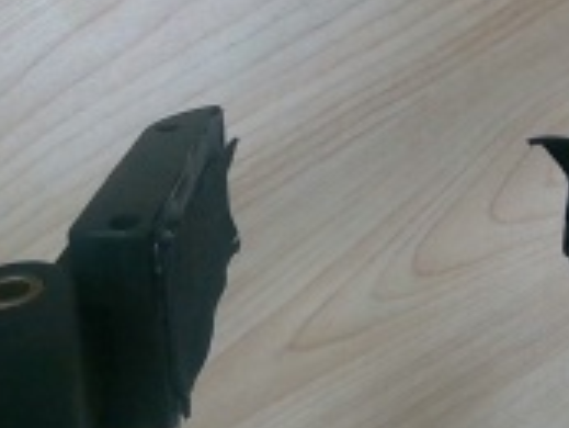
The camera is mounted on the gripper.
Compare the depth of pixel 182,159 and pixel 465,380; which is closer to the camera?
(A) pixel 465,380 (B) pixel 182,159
B
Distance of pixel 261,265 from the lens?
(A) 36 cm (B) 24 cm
B
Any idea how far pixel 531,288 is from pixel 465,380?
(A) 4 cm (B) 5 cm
A
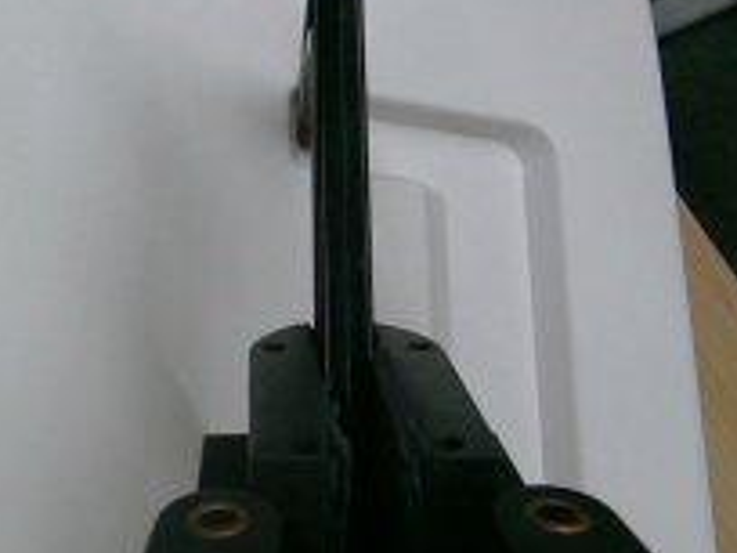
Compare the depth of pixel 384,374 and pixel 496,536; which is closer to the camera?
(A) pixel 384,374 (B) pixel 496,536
B
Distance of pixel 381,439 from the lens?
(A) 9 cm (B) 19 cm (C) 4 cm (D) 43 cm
A
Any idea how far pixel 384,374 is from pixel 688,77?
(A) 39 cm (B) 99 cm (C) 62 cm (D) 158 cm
D
